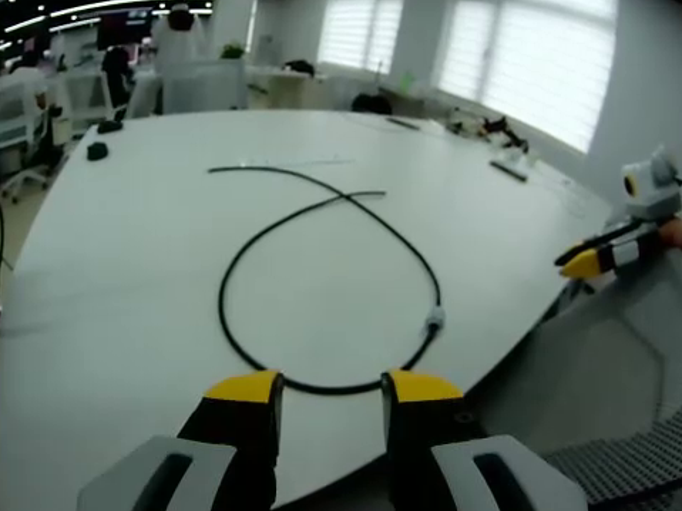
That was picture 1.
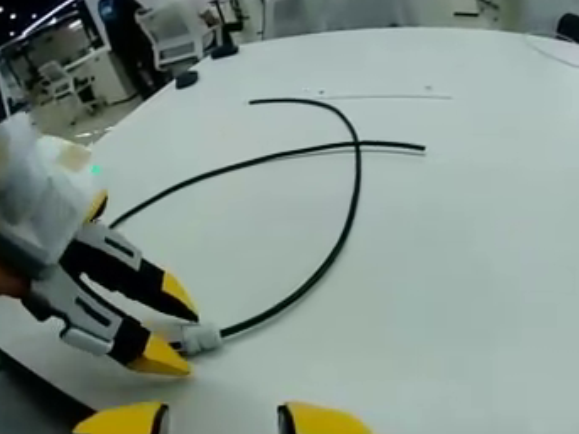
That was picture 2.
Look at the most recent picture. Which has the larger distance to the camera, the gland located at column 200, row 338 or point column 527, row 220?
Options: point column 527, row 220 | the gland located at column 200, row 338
point column 527, row 220
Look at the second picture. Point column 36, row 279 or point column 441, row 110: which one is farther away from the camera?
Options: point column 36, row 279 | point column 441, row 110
point column 441, row 110
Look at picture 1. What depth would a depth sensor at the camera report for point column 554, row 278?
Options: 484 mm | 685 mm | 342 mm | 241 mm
484 mm
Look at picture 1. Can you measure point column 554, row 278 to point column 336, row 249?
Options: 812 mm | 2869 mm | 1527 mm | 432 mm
432 mm
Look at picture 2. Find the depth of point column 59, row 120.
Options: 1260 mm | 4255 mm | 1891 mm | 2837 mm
4255 mm
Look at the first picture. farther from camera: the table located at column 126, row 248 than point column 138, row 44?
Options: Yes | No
No
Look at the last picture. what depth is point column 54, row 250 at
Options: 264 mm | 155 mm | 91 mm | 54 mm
155 mm
